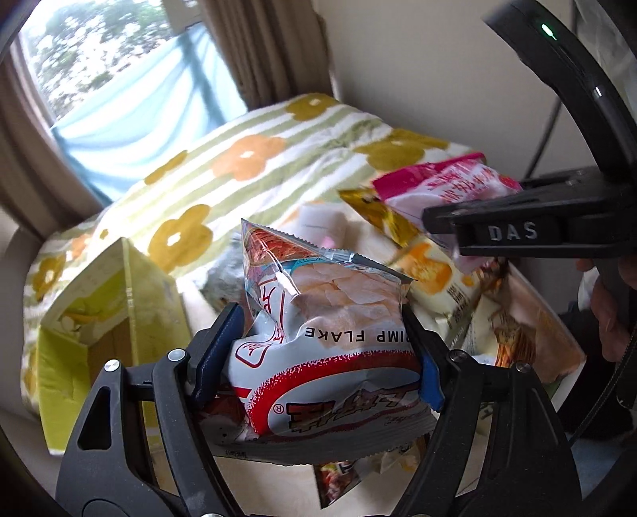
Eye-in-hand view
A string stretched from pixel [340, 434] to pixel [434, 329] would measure 0.17 m.
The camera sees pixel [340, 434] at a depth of 0.07 m.
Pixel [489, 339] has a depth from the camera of 0.15 m.
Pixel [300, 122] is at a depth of 0.88 m.
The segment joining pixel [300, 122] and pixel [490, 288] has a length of 0.89 m.
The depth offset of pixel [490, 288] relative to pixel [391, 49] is -0.43 m.
